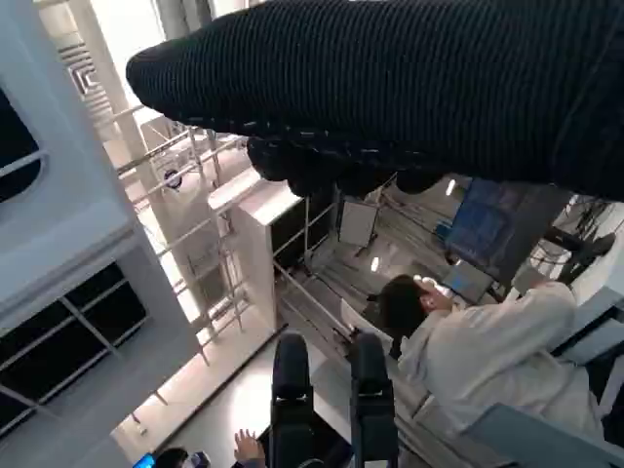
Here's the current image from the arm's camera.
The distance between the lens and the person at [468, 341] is 103.4 centimetres.
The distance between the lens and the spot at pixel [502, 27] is 5.6 centimetres.
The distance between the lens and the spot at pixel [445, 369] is 106.3 centimetres.
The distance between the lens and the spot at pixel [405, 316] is 122.8 centimetres.
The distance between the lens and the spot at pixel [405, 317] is 122.7 centimetres.
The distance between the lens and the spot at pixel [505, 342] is 99.7 centimetres.
